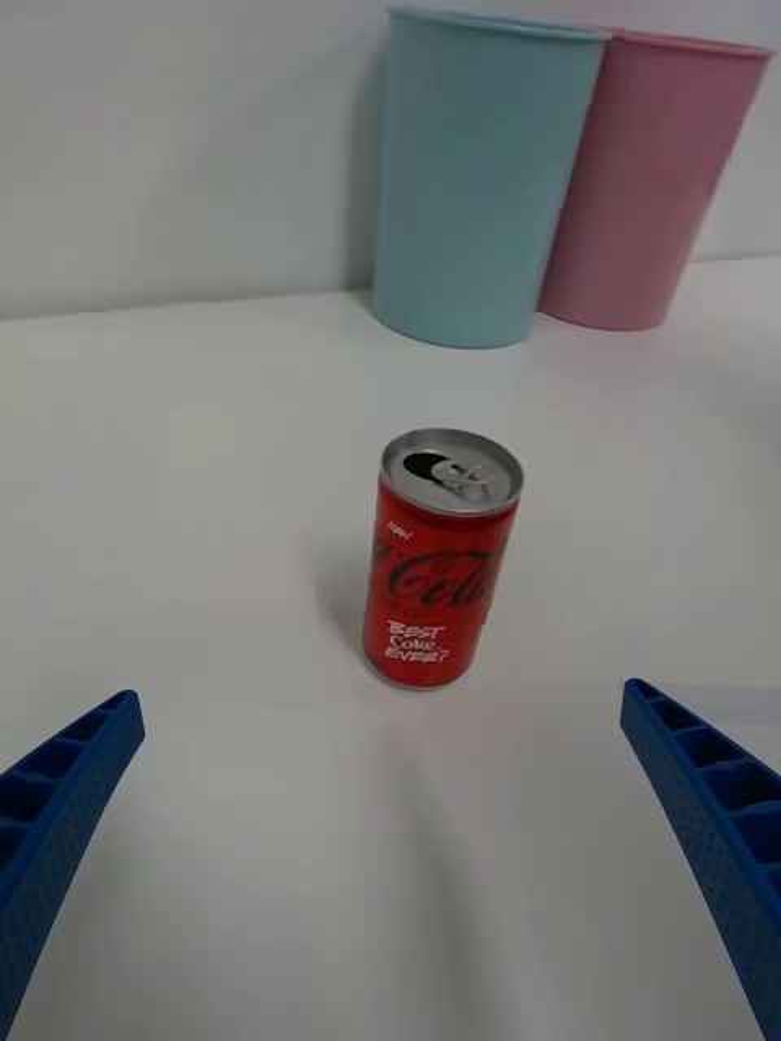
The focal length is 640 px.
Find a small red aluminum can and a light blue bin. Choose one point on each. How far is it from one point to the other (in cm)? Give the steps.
Small red aluminum can: at (445, 558), depth ≈ 22.3 cm
Light blue bin: at (479, 171), depth ≈ 46.7 cm
Offset across the image ≈ 27.6 cm
Depth offset = 46.7 − 22.3 = 24.4 cm
Distance = √(offset across the image² + depth offset²) = √(27.6² + 24.4²) = 36.8 cm
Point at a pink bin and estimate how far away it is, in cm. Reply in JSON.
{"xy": [659, 171], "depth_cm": 52.5}
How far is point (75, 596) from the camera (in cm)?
29.3
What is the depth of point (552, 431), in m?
0.459
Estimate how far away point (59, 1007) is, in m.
0.174
